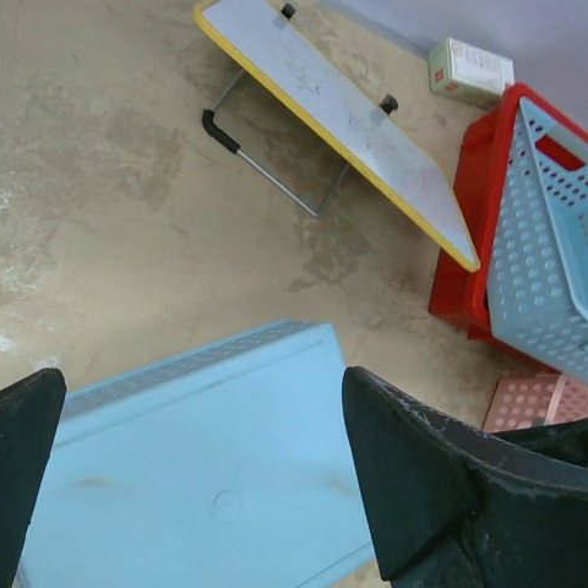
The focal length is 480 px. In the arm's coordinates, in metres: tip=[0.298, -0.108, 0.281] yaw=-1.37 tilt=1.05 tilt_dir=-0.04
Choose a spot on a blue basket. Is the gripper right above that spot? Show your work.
Blue basket: at (553, 256)
Spot straight below the gripper: (91, 380)
Error right in the image ≈ 0.374 m
Error up in the image ≈ 0.106 m
Image right, in the arm's axes = (cos(yaw), sin(yaw)) = (cos(-1.37), sin(-1.37)) = (0.199, -0.980)
Image up, in the arm's axes = (-sin(yaw), cos(yaw)) = (0.980, 0.199)
Move = error right × image right + error up × image up = 0.374 × (0.199, -0.980) + 0.106 × (0.980, 0.199) = (0.178, -0.345) m
Target = tip + move = (0.298, -0.108) + (0.178, -0.345) = (0.476, -0.453) m
Length of the move = √(0.178² + (-0.345)²) = 0.388 m
Lined up (within 0.02 m)? 0.388 ≥ 0.02, so no
